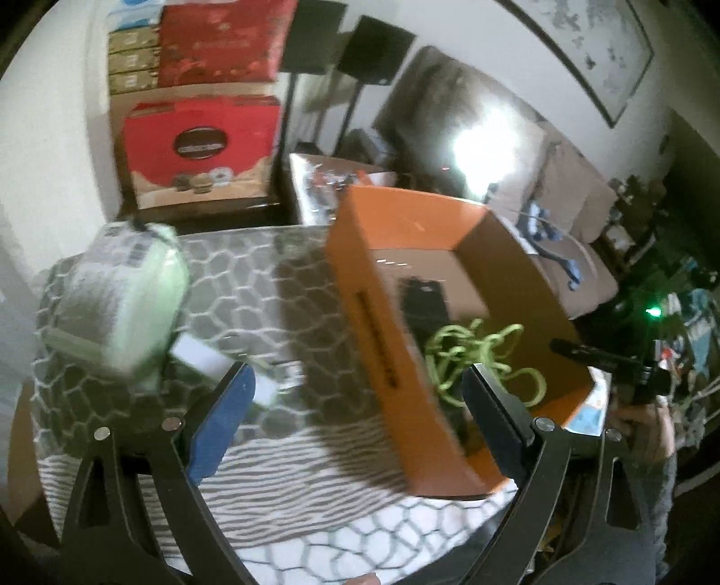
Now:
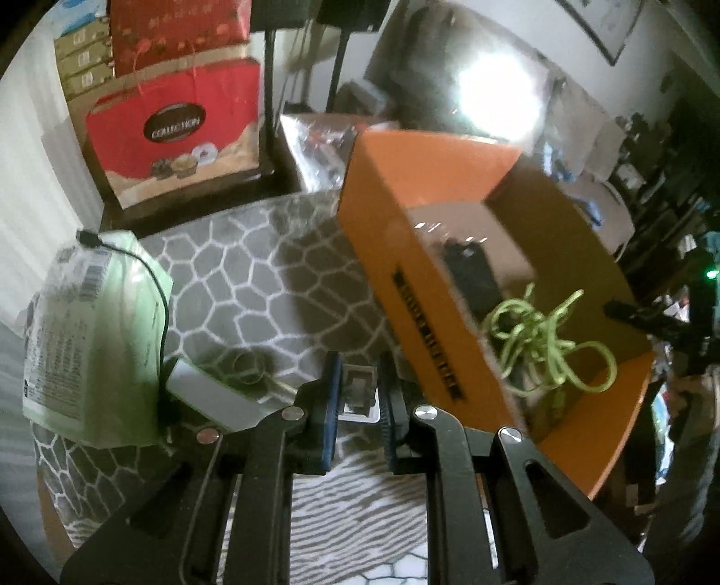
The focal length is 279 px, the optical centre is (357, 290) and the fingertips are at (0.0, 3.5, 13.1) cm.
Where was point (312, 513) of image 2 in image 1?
[268, 470]
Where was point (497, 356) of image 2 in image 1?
[436, 369]
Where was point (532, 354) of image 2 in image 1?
[468, 371]
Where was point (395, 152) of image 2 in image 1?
[376, 203]
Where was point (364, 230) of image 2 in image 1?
[342, 261]
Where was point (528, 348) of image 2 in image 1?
[467, 367]
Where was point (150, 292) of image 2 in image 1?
[177, 275]
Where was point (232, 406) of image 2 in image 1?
[226, 369]
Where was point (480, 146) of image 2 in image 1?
[453, 205]
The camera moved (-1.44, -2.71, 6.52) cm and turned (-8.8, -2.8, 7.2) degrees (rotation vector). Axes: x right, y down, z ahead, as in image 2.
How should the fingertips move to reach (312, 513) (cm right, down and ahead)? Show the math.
In image 1: (268, 470)
Lens distortion: too large to triangulate
Depth ≈ 14.0 cm
Right of the camera ≈ -3.0 cm
Down from the camera ≈ 14.9 cm
Offset = (right, down, depth) - fingertips = (-3.0, 14.9, 14.0) - (0.0, 3.5, 13.1) = (-3.0, 11.4, 0.9) cm
Between the fingers? no
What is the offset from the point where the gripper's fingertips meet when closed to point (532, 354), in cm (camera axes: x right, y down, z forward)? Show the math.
In image 1: (468, 371)
Lens distortion: too large to triangulate
Depth ≈ 21.5 cm
Right of the camera ≈ 16.1 cm
Down from the camera ≈ 5.9 cm
Offset = (right, down, depth) - fingertips = (16.1, 5.9, 21.5) - (0.0, 3.5, 13.1) = (16.1, 2.4, 8.4) cm
Between the fingers? no
